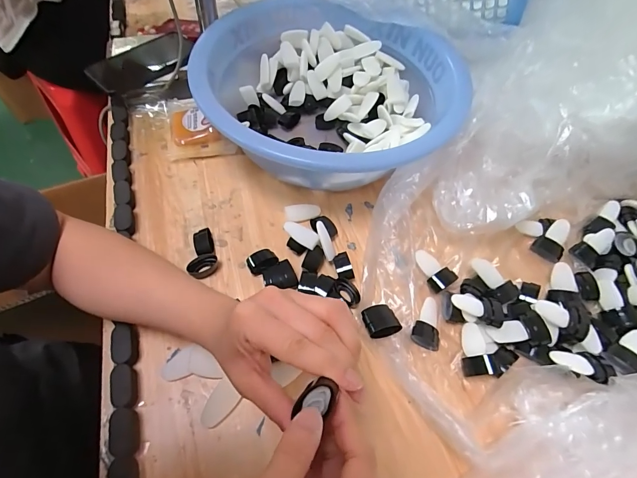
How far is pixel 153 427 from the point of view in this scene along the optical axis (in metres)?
0.305

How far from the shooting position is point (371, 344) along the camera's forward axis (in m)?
0.357

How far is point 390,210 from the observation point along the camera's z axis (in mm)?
372

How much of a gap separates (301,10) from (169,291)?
0.471 m

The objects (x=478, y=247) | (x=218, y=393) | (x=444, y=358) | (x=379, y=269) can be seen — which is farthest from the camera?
(x=478, y=247)

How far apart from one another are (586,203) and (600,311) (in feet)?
0.494

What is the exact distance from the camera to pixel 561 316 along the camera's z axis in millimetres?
361

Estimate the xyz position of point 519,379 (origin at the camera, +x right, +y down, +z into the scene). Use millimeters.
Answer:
(189, 132, 339)

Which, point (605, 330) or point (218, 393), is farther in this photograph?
point (605, 330)

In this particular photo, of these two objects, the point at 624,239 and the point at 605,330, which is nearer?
the point at 605,330

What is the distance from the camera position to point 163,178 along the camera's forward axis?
0.459 m

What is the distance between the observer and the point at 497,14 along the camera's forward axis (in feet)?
1.641

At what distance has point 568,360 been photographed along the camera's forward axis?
1.142ft

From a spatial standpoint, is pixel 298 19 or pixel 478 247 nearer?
pixel 478 247

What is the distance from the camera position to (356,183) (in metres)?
0.433

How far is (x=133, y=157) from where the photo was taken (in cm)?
47.0

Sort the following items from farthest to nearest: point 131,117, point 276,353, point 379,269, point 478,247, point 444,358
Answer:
1. point 131,117
2. point 478,247
3. point 379,269
4. point 444,358
5. point 276,353

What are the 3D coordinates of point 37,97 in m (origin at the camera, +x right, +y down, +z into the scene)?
(-1.053, -0.529, 1.236)

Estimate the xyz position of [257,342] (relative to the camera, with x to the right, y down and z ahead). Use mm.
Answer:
(-38, 63, 212)

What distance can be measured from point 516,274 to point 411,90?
0.993 ft

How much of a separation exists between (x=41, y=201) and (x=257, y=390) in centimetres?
26.6

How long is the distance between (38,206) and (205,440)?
0.838 ft

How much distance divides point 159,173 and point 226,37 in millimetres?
215
